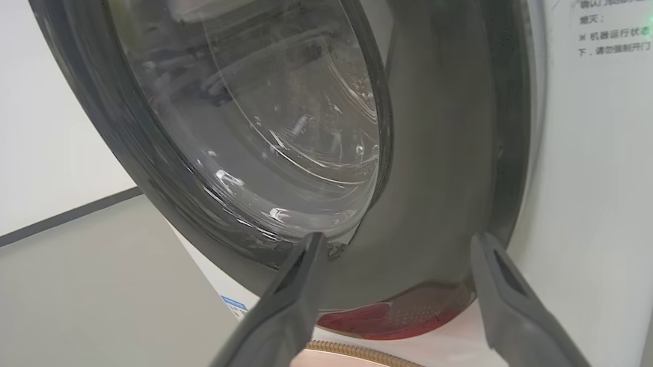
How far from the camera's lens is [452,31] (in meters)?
0.14

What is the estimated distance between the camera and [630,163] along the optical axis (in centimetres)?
15.0

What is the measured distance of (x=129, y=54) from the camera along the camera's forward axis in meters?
0.37

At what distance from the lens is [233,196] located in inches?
15.97

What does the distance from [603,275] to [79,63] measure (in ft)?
1.52

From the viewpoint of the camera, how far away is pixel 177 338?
74.3cm

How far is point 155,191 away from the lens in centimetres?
43.1

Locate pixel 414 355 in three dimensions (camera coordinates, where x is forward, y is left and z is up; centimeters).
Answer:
(36.4, -9.0, -17.6)

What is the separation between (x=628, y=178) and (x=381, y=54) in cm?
13.3

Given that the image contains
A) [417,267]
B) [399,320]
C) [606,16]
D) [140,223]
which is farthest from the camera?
[140,223]

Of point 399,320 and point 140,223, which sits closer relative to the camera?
point 399,320

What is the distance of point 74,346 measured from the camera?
83.6 cm

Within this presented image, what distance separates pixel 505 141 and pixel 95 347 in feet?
3.01

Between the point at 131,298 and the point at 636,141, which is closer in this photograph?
the point at 636,141

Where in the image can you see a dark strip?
(20, 235)

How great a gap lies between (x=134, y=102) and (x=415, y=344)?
0.37 metres

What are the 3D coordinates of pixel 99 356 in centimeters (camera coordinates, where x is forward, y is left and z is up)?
(78.0, 43.6, -33.8)

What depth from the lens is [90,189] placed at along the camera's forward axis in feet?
4.91
